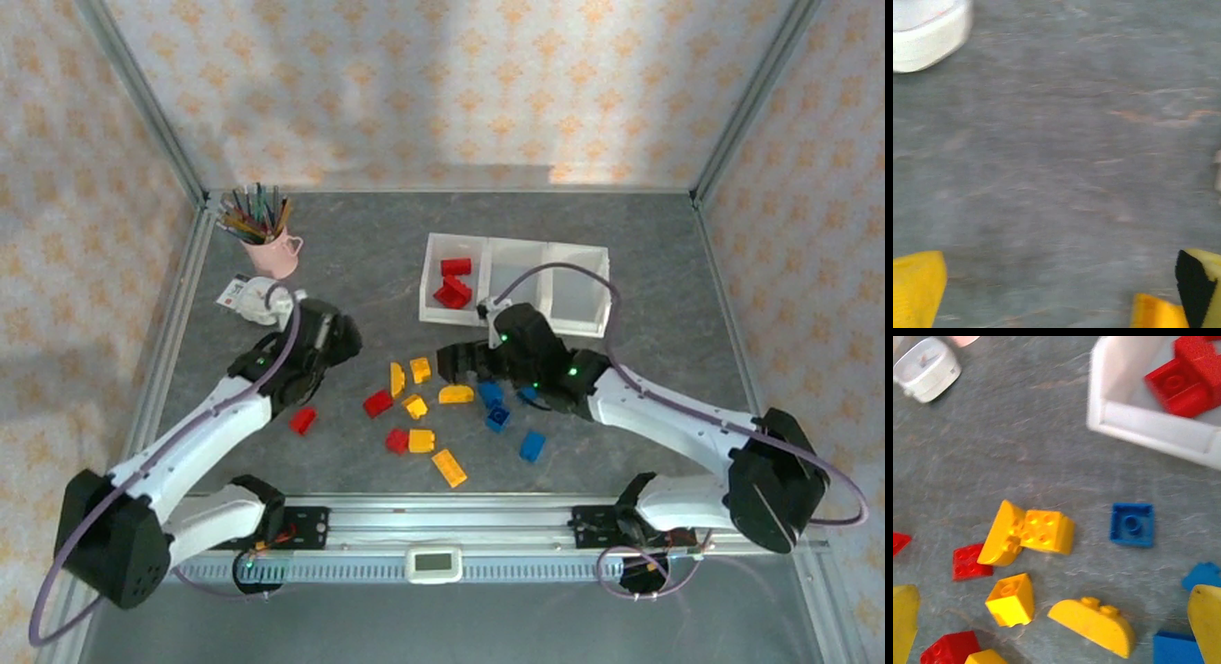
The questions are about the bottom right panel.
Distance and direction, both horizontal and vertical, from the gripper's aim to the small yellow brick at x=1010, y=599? Left 3.7 cm, down 10.3 cm
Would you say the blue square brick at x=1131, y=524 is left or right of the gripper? Right
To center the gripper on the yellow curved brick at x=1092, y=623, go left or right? Right
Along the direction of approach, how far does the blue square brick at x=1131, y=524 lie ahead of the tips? 11.7 cm
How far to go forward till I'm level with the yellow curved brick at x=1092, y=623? 6.3 cm
